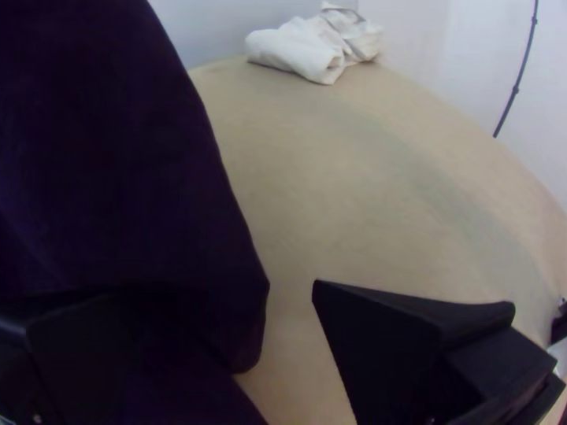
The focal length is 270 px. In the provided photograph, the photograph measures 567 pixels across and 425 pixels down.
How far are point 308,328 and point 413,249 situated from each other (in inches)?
4.46

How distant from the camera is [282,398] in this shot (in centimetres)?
13.8

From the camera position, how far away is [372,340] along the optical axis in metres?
0.070

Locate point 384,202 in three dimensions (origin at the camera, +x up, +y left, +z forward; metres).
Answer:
(0.009, -0.095, 0.242)

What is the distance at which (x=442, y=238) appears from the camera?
0.726 ft

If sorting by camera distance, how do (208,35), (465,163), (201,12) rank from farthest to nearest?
(208,35) → (201,12) → (465,163)

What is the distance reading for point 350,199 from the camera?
0.791 feet

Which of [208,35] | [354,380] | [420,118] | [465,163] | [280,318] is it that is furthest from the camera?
[208,35]

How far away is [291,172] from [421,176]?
0.480ft

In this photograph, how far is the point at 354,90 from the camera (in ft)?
1.261

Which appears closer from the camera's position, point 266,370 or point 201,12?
point 266,370

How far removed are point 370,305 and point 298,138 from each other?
24.5 cm

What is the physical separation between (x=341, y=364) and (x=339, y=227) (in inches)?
5.70

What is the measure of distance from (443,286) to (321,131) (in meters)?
0.210

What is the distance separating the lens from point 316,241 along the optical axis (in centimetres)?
21.1

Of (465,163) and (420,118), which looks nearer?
(465,163)

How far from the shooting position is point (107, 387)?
0.177ft

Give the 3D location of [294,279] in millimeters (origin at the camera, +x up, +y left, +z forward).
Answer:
(-47, -8, 190)

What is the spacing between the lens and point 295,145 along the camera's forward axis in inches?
11.18

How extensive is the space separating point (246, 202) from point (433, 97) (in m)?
0.415

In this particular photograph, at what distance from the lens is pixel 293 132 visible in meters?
0.299

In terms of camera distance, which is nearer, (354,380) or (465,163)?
(354,380)

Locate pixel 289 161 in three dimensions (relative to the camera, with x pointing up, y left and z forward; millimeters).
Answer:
(50, -7, 267)
